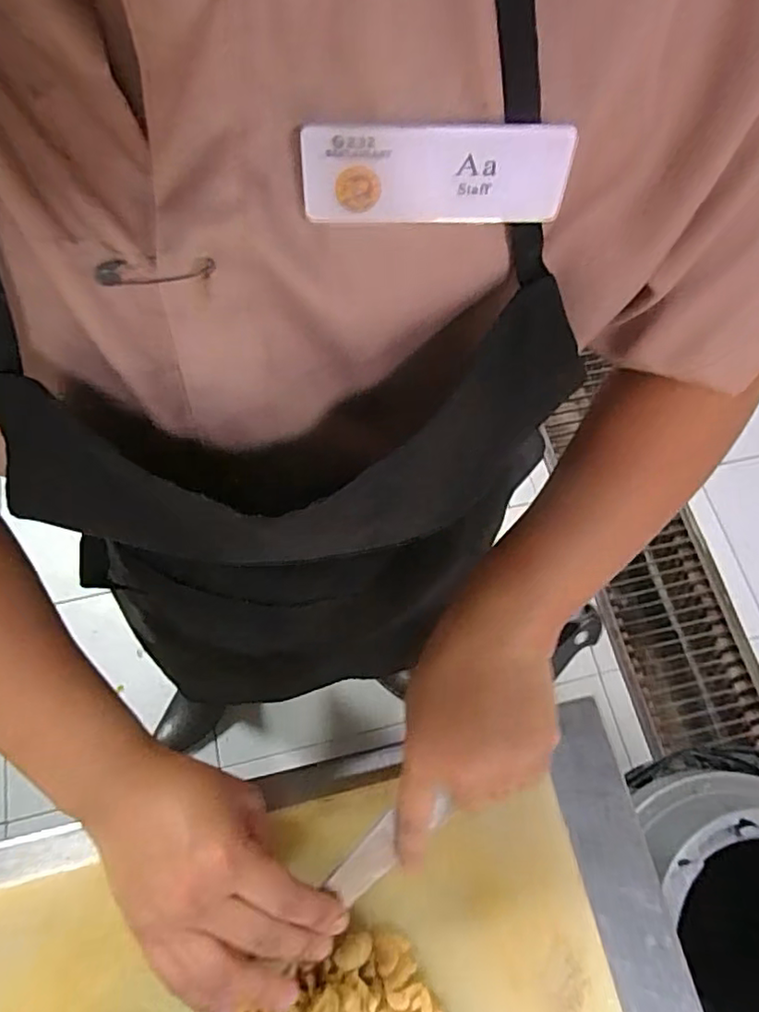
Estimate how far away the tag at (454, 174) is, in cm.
16.9
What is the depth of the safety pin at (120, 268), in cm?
18.2
